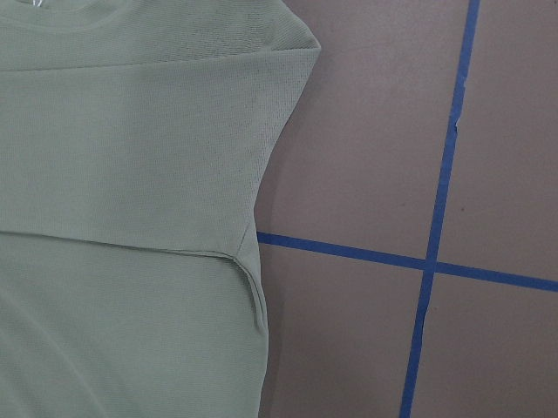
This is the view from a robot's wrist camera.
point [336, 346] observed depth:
37.3cm.
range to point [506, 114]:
37.6cm.
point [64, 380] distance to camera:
36.9cm.
